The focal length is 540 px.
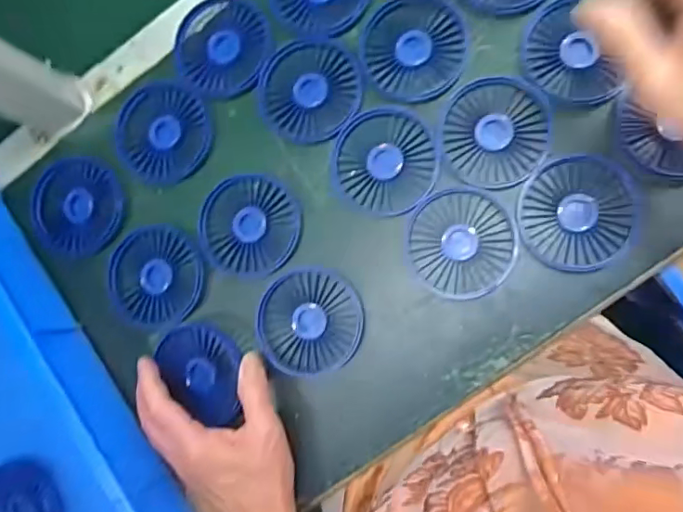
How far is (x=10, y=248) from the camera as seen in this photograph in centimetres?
49.1

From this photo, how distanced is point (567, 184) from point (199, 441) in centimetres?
34.1

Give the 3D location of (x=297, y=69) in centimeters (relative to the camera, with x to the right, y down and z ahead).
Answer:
(-3.7, -15.8, 45.7)

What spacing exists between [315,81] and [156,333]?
0.848 ft

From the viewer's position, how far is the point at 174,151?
0.481 m

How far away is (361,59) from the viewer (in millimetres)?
445

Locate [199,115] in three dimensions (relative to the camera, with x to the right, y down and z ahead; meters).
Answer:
(-0.123, -0.123, 0.476)

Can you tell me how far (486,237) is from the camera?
16.51 inches

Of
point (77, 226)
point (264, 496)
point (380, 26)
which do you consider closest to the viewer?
point (264, 496)

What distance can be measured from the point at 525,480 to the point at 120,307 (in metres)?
0.370

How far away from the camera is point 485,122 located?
42.0cm

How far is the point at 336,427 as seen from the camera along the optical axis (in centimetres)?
44.4

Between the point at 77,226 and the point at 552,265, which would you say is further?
the point at 77,226

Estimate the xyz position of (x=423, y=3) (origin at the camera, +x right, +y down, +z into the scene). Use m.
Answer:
(0.068, -0.208, 0.437)

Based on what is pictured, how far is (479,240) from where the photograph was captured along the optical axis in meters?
0.419

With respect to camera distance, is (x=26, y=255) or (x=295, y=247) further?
(x=26, y=255)

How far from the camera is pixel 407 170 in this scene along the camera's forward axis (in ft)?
1.421

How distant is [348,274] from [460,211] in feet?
0.345

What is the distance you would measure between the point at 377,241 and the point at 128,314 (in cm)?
22.9

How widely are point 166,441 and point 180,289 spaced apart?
0.125 meters

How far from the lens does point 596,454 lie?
24.4 cm

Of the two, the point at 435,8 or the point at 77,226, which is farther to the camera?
the point at 77,226

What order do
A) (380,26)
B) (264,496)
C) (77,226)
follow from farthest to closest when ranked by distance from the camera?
(77,226) → (380,26) → (264,496)
